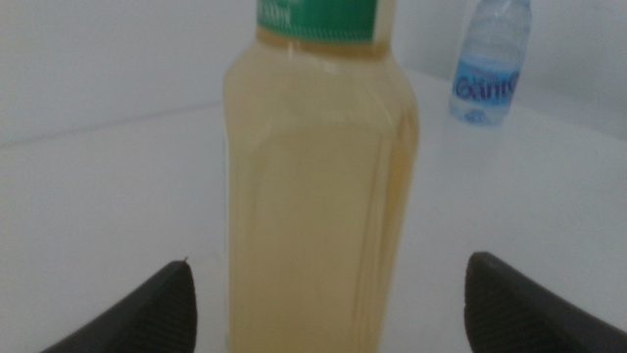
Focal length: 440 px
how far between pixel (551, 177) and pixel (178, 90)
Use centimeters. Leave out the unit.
35.0
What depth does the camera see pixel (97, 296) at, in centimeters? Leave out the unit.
22.4
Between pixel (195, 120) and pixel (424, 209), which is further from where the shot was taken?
pixel (195, 120)
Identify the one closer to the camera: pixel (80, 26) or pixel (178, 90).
pixel (80, 26)
